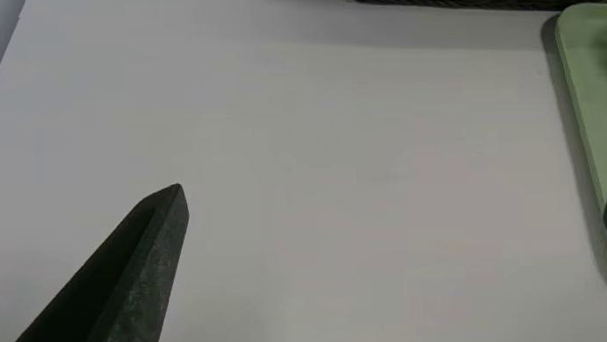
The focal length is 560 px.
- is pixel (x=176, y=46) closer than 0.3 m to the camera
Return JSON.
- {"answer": false}
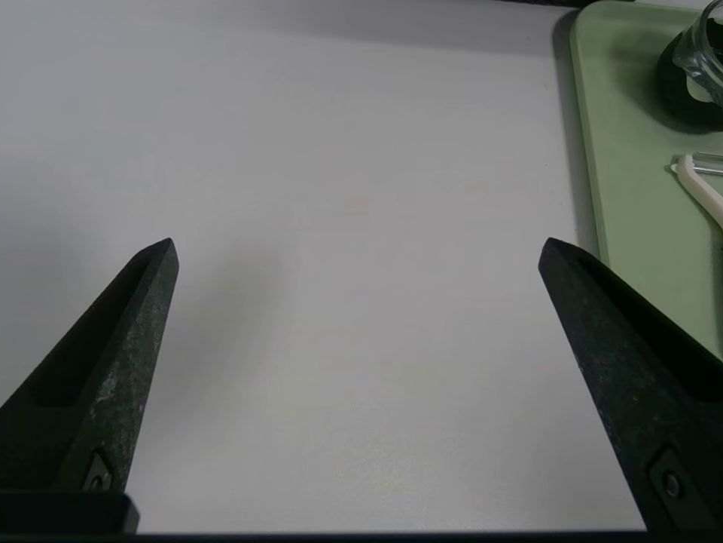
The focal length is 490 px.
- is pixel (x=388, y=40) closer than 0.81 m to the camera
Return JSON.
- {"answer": true}
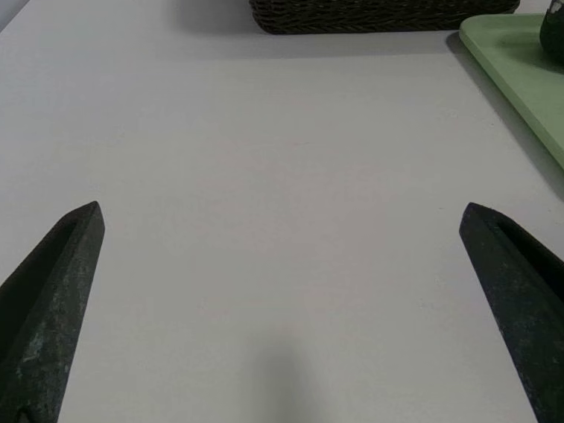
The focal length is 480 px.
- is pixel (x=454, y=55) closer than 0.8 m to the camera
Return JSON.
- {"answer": true}
